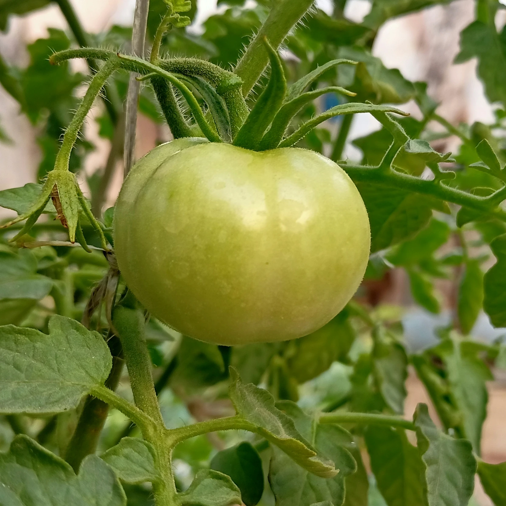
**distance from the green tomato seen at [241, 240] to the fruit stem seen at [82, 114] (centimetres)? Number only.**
5

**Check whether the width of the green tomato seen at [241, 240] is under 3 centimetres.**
Nope.

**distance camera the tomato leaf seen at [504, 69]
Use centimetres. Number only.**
34

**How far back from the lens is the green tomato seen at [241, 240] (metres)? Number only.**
0.20

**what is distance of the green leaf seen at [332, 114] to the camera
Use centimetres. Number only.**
21

